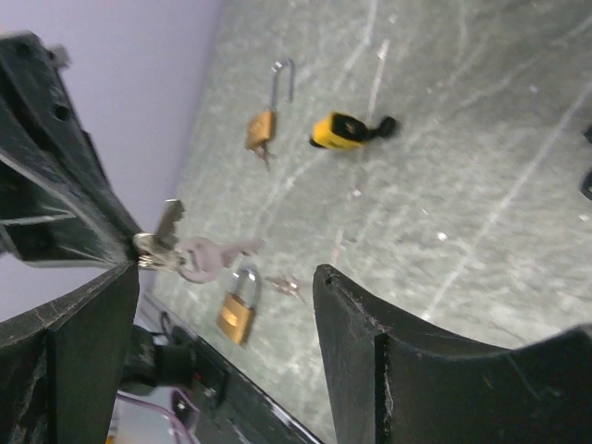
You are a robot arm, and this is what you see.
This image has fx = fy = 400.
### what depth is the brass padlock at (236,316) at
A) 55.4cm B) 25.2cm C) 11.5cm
A) 55.4cm

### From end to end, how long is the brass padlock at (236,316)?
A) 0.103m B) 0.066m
A) 0.103m

